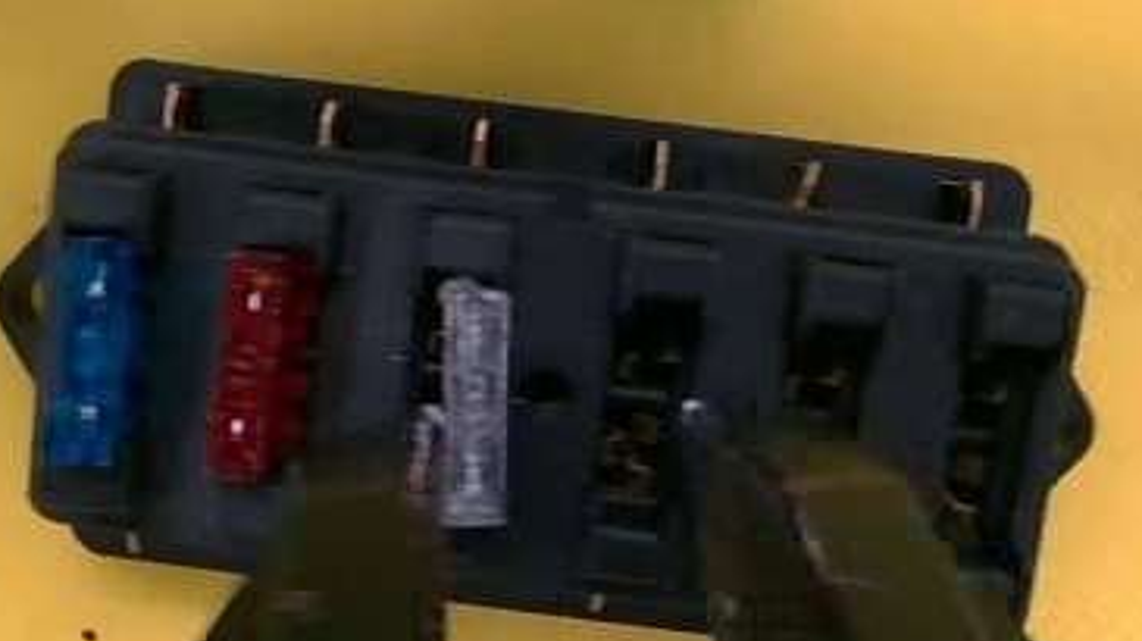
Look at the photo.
If you stood facing the lens, would the red fuse seen at (273,286) be on your right compared to the blue fuse seen at (98,295)?
No.

Of the red fuse seen at (273,286) or the blue fuse seen at (98,295), which one would someone be wrong to call the one on the left in this photo?
The red fuse.

